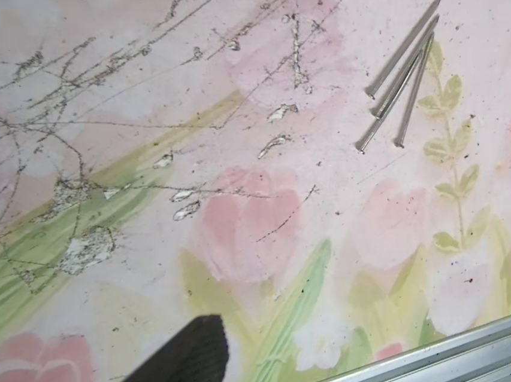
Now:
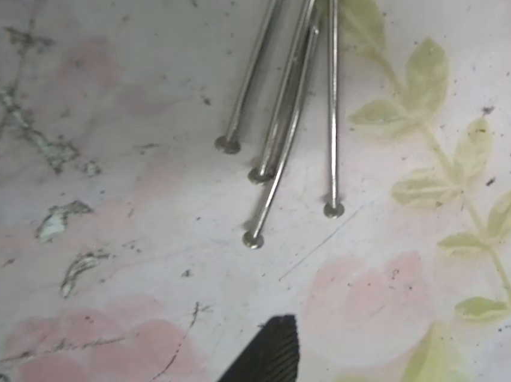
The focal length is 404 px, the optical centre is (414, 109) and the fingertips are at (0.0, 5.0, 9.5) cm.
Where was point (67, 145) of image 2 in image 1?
[306, 75]
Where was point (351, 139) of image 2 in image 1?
[415, 112]
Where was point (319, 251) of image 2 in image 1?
[382, 172]
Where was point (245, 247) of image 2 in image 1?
[351, 156]
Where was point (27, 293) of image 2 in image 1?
[244, 149]
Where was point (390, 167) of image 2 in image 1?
[426, 132]
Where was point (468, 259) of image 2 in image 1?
[447, 202]
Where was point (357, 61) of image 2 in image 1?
[428, 75]
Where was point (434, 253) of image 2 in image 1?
[432, 192]
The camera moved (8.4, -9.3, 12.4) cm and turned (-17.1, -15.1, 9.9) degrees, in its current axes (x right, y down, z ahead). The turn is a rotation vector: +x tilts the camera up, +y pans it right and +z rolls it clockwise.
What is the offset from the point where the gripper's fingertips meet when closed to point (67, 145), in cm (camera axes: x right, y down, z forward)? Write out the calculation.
In image 1: (306, 75)
Lens distortion: small
Corrected for the turn = (306, 75) rotated by (17.1, 15.1, -9.9) degrees = (397, -39)
Shift in x = 397 − 67 = 330 px
Pixels from centre = 397 − 414 = -17 px
Depth = (focal length × move right − pixels from centre × move ahead) ÷ shift = (404 × 8.4 − (-17) × 12.4) ÷ 330 = (3393.6 − (-210.8)) ÷ 330 = 3604.4 ÷ 330 = 10.9 cm
Right of the camera = (x − centre x) × depth ÷ focal length = (67 − 414) × 10.9 ÷ 404 = -9.4 cm
Down from the camera = (y − centre y) × depth ÷ focal length = (145 − 109) × 10.9 ÷ 404 = 1.0 cm
Offset = (right, down, depth) − fingertips = (-9.4, 1.0, 10.9) − (0.0, 5.0, 9.5) = (-9.4, -4.0, 1.4) cm
Between the fingers? no
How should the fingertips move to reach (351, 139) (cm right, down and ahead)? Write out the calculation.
In image 1: (415, 112)
Lens distortion: small
Corrected for the turn = (415, 112) rotated by (17.1, 15.1, -9.9) degrees = (516, -24)
Shift in x = 516 − 351 = 165 px
Pixels from centre = 516 − 414 = 102 px
Depth = (focal length × move right − pixels from centre × move ahead) ÷ shift = (404 × 8.4 − 102 × 12.4) ÷ 165 = (3393.6 − 1264.8) ÷ 165 = 2128.8 ÷ 165 = 12.9 cm
Right of the camera = (x − centre x) × depth ÷ focal length = (351 − 414) × 12.9 ÷ 404 = -2.0 cm
Down from the camera = (y − centre y) × depth ÷ focal length = (139 − 109) × 12.9 ÷ 404 = 1.0 cm
Offset = (right, down, depth) − fingertips = (-2.0, 1.0, 12.9) − (0.0, 5.0, 9.5) = (-2.0, -4.0, 3.4) cm
Between the fingers? no
